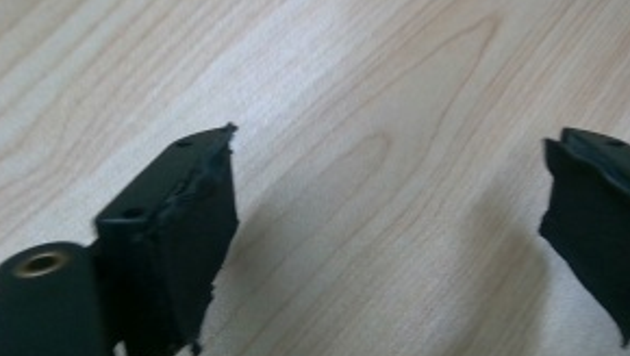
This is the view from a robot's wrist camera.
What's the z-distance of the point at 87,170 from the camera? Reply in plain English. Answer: The distance between the lens and the point at 87,170 is 117 mm.
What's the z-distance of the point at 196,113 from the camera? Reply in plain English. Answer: The distance between the lens and the point at 196,113 is 122 mm.
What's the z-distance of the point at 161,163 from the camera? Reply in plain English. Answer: The distance between the lens and the point at 161,163 is 80 mm.
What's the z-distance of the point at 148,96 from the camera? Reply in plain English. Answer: The distance between the lens and the point at 148,96 is 124 mm.
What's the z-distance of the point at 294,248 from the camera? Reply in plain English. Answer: The distance between the lens and the point at 294,248 is 108 mm.
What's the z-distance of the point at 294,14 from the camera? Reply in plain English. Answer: The distance between the lens and the point at 294,14 is 132 mm.
